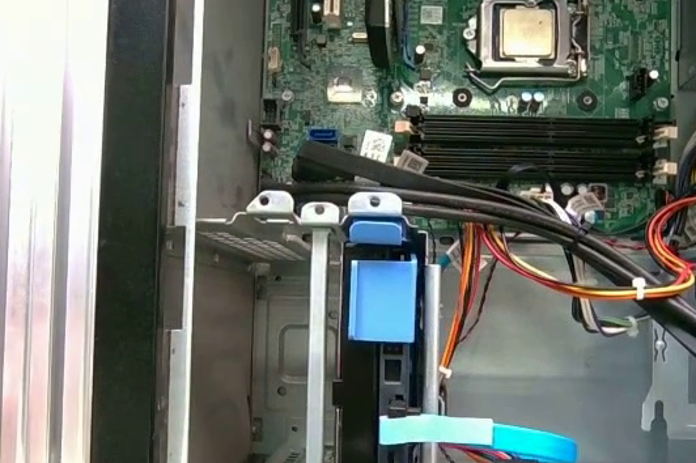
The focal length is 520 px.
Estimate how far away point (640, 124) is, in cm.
29.9
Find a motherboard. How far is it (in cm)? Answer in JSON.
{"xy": [478, 76], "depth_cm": 30.8}
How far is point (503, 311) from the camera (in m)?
0.32
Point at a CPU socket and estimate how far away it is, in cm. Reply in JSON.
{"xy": [521, 39], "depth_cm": 30.4}
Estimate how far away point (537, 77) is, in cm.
30.5
